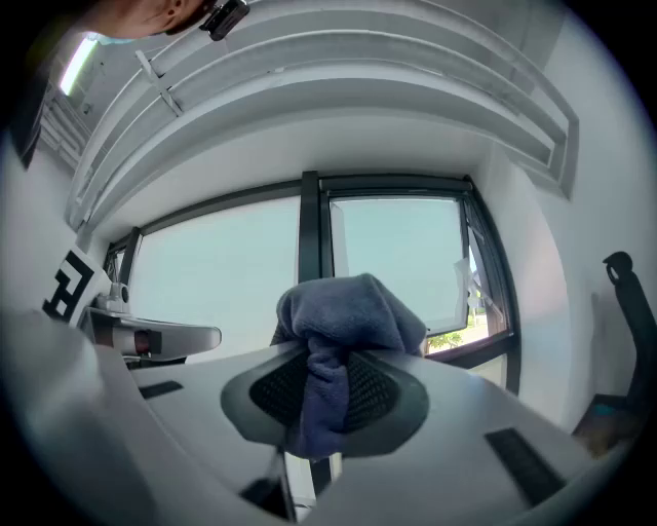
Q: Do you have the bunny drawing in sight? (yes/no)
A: no
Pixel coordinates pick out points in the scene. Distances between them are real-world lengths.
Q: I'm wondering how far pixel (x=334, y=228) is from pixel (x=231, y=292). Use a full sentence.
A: Pixel (x=231, y=292) and pixel (x=334, y=228) are 65.6 cm apart.
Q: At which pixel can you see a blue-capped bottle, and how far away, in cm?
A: There isn't a blue-capped bottle in this view.
